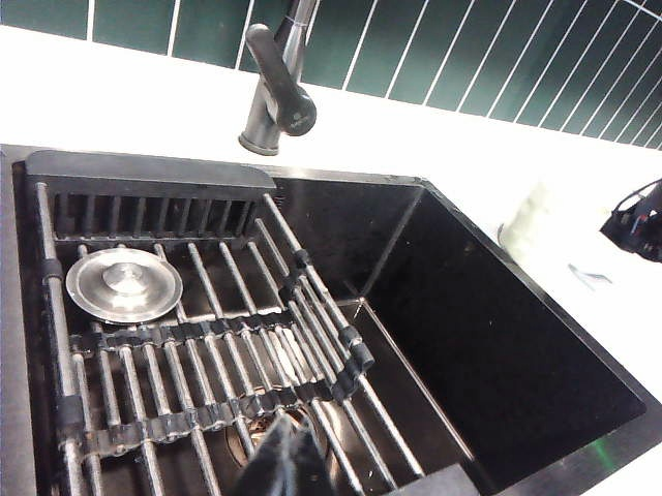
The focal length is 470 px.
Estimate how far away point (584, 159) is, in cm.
100.5
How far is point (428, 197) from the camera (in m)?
0.611
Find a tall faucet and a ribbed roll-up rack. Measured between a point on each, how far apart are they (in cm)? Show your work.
Tall faucet: at (283, 107), depth ≈ 44.6 cm
Ribbed roll-up rack: at (205, 372), depth ≈ 36.0 cm
Difference in the image plane ≈ 23.4 cm
Depth difference = 44.6 - 36.0 = 8.6 cm
Total distance = √(difference in the image plane² + depth difference²) = √(23.4² + 8.6²) = 24.9 cm
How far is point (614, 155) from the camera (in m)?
1.081
